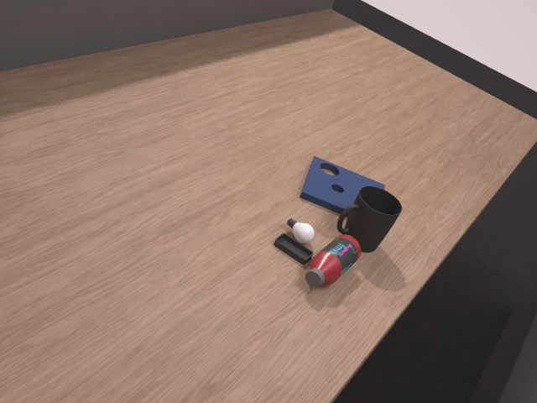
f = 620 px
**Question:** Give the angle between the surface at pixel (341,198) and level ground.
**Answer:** 0°

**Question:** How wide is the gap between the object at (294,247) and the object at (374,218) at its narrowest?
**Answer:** 8.0 centimetres

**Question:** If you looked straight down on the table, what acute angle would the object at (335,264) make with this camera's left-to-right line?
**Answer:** 56°

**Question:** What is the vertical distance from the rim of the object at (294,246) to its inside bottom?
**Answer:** 1.0 centimetres

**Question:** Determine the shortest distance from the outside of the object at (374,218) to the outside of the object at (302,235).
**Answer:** 4.9 centimetres

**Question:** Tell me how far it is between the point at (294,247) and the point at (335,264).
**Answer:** 10.9 centimetres

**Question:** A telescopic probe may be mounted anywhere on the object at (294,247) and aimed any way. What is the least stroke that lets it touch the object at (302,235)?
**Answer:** 0.6 centimetres

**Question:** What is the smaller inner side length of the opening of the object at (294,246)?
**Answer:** 2.9 centimetres

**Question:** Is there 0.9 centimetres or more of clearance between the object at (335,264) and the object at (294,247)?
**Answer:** Yes

